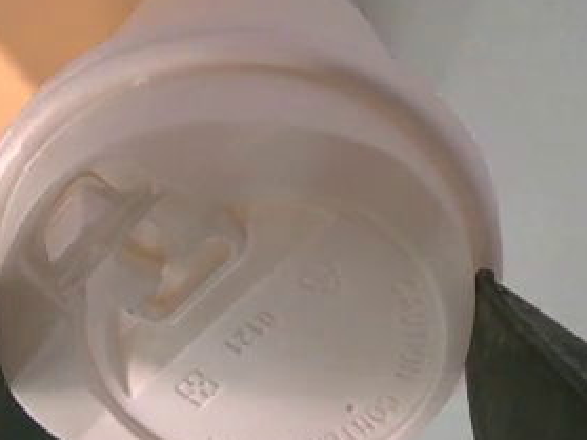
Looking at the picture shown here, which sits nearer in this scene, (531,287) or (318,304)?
(318,304)

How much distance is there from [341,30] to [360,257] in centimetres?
3.8

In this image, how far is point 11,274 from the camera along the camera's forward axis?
0.460ft

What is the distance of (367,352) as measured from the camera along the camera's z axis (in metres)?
0.146

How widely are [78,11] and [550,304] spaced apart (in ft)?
0.893

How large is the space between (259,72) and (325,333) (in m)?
0.042

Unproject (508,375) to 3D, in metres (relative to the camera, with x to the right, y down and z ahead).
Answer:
(0.029, 0.021, 0.124)

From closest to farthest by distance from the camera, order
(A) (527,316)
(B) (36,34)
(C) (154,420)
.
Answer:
(A) (527,316) < (C) (154,420) < (B) (36,34)

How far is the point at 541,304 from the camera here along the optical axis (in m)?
0.425

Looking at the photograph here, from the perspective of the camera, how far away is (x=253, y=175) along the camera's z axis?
0.134m

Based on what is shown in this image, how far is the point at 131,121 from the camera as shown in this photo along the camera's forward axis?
0.131 metres

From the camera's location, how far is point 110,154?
0.131 meters

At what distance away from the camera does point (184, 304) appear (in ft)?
0.469

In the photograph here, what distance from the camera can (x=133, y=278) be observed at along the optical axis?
14.1cm

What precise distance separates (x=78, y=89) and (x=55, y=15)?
0.108m

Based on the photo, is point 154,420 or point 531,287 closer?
point 154,420

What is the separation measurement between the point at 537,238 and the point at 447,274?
0.296 meters

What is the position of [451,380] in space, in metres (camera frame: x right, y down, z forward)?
(0.025, 0.026, 0.149)

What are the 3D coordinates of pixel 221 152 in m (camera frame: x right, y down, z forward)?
(-0.011, -0.010, 0.132)

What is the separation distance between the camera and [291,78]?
13.3 centimetres

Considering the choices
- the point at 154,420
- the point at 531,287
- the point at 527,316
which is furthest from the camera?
the point at 531,287
